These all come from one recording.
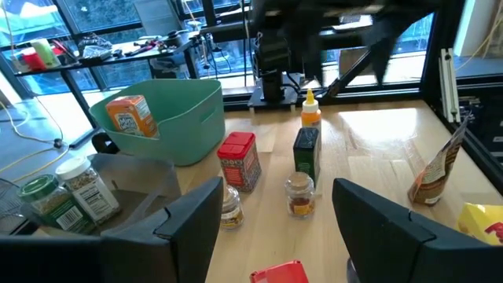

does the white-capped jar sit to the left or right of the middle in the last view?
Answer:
left
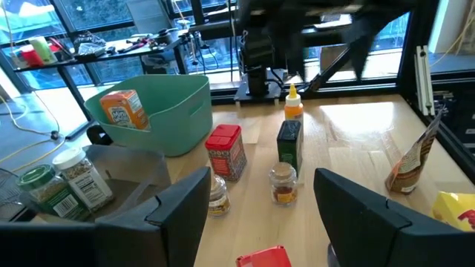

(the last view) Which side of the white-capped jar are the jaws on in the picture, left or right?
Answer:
right
